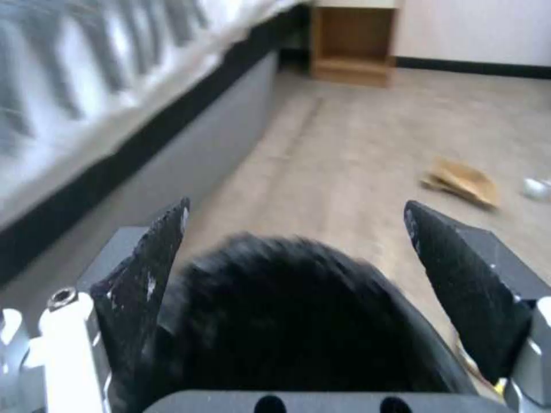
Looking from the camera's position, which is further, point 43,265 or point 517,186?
point 517,186

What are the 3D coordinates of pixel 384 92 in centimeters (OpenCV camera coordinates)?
(51.4, -42.1, 133.9)

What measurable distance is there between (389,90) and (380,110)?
0.212 metres

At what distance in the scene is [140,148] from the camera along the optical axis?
50.2 cm

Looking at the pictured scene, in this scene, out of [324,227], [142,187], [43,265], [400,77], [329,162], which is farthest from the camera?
[400,77]

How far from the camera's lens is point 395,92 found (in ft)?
4.381

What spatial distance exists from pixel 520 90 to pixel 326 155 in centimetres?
107.8

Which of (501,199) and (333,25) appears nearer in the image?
(501,199)

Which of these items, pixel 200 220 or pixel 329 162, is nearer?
pixel 200 220

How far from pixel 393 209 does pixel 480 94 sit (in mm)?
914

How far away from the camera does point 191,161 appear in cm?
67.4

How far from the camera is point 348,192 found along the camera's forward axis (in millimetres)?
817

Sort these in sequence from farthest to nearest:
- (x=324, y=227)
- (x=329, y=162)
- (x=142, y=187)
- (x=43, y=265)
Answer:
(x=329, y=162) > (x=324, y=227) > (x=142, y=187) > (x=43, y=265)

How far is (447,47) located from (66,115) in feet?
5.656

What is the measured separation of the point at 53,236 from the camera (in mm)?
371

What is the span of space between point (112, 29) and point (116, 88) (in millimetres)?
55

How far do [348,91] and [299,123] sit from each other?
1.226 feet

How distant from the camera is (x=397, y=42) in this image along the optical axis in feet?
5.066

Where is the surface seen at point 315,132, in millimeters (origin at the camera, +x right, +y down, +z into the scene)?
(146, -223, 1082)

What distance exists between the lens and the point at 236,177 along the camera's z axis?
88.2 centimetres

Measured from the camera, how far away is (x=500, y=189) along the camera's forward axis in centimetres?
81.1

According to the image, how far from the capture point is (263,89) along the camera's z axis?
1.024 metres

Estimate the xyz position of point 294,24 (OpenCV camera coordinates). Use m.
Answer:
(0.076, -0.635, 1.279)
